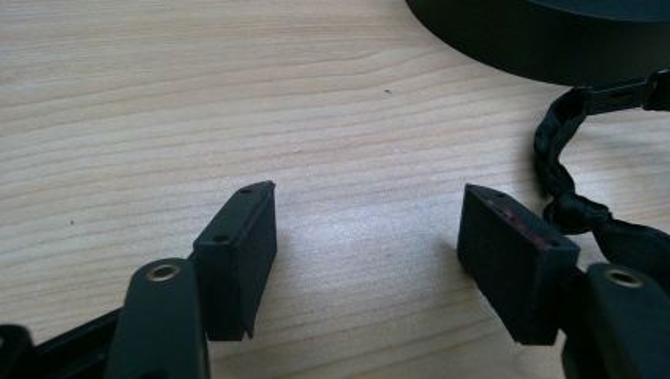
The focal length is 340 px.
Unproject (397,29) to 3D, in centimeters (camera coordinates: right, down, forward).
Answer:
(3.0, -7.7, 16.3)

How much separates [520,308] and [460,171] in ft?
0.205

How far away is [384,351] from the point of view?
9.3 centimetres

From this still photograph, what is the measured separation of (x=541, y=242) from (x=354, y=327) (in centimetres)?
5.4

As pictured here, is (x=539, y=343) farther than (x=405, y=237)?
No

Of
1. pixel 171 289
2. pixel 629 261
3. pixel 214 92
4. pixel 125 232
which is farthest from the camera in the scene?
pixel 214 92

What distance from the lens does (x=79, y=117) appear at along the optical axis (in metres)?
0.132

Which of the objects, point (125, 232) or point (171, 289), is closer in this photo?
point (171, 289)

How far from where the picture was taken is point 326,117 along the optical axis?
0.134 metres

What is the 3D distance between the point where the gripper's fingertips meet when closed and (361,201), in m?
0.004

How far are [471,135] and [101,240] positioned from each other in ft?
0.436

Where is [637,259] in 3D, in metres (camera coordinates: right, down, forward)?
(0.074, 0.017, 0.083)

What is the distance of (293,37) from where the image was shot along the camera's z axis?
15.9 centimetres

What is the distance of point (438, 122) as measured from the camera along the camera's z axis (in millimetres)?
134

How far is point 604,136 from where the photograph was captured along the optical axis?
0.130 metres

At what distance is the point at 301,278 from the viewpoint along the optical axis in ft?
0.336

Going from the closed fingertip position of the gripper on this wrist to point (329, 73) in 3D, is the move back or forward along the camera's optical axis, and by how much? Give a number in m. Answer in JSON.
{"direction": "forward", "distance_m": 0.033}

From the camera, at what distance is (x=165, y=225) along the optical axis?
11.0 centimetres

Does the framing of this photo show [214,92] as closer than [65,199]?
No

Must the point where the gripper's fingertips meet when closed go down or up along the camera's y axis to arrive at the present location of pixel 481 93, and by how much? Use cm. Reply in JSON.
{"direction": "up", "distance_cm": 4.7}

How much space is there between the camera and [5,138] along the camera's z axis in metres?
0.127

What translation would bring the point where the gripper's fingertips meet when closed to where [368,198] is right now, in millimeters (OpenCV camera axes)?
(2, -5, 3)

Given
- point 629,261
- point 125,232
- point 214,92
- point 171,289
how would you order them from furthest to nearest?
point 214,92 → point 125,232 → point 629,261 → point 171,289

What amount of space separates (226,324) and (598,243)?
0.094 metres

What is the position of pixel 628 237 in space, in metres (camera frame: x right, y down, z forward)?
(0.073, 0.012, 0.084)

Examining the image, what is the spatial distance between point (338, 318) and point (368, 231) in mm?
28

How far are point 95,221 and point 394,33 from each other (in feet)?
0.472
